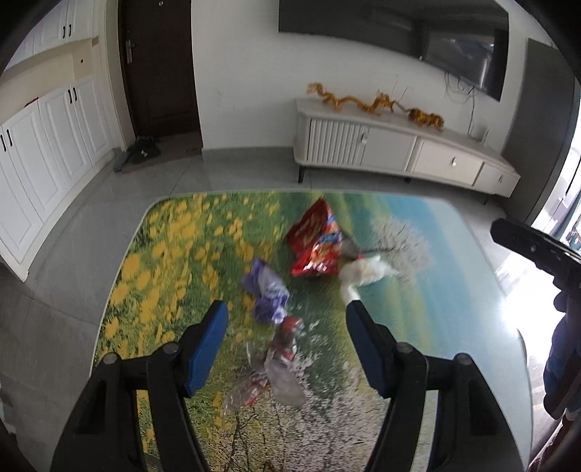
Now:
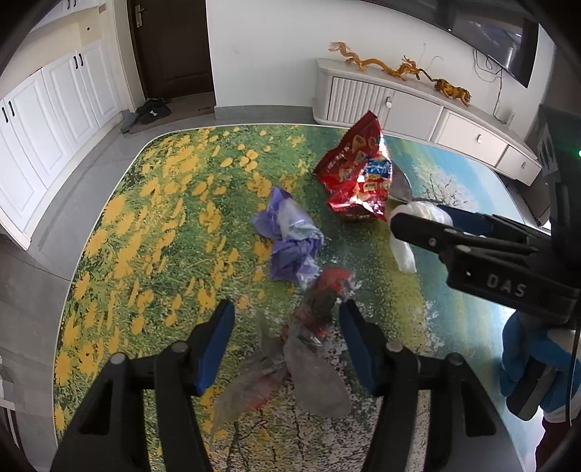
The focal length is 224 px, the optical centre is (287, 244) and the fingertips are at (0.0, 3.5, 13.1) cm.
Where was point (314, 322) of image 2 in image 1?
[283, 348]
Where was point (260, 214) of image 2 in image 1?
[246, 276]
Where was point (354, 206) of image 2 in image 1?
[311, 269]
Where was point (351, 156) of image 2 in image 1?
[310, 228]
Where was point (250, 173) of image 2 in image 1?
[237, 241]
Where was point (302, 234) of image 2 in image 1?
[273, 294]
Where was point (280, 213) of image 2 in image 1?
[259, 277]
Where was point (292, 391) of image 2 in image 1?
[272, 394]
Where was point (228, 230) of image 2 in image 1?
[224, 288]
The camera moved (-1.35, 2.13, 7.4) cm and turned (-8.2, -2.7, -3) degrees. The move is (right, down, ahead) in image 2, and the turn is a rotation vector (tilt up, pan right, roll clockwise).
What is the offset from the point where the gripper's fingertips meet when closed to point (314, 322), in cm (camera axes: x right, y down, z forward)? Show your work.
In image 1: (283, 348)
Lens distortion: small
With the camera's turn undone = (283, 348) rotated by (8.2, 2.7, 3) degrees = (289, 311)
Disparity in x = 289 − 314 = -25 px
Pixels from centre = 289 − 287 = 2 px
Depth = (focal length × move right − pixels from centre × move ahead) ÷ disparity = (224 × (-1.35) − 2 × 7.4) ÷ (-25) = (-302.4 − 14.8) ÷ (-25) = -317.2 ÷ (-25) = 12.7 cm
Right of the camera ≈ 1.6 cm
Down from the camera ≈ 4.6 cm
From the fingertips = (right, down, depth) − fingertips = (1.6, 4.6, 12.7) − (0.0, 3.5, 13.1) = (1.6, 1.1, -0.4) cm
Is that point where the fingertips would close? yes
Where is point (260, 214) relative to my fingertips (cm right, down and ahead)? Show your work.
In image 1: (246, 276)
Lens distortion: small
With the camera's turn undone = (246, 276) rotated by (8.2, 2.7, 3) degrees = (256, 242)
Disparity in y = 242 − 214 = 28 px
Pixels from centre = 242 − 244 = -2 px
Depth = (focal length × move down − pixels from centre × move ahead) ÷ disparity = (224 × 2.13 − (-2) × 7.4) ÷ 28 = (477.12 − (-14.8)) ÷ 28 = 491.92 ÷ 28 = 17.6 cm
Right of the camera = (x − centre x) × depth ÷ focal length = (260 − 287) × 17.6 ÷ 224 = -2.1 cm
Down from the camera = (y − centre y) × depth ÷ focal length = (214 − 244) × 17.6 ÷ 224 = -2.4 cm
From the fingertips = (right, down, depth) − fingertips = (-2.1, -2.4, 17.6) − (0.0, 3.5, 13.1) = (-2.1, -5.9, 4.5) cm
Is that point where the fingertips would close? no
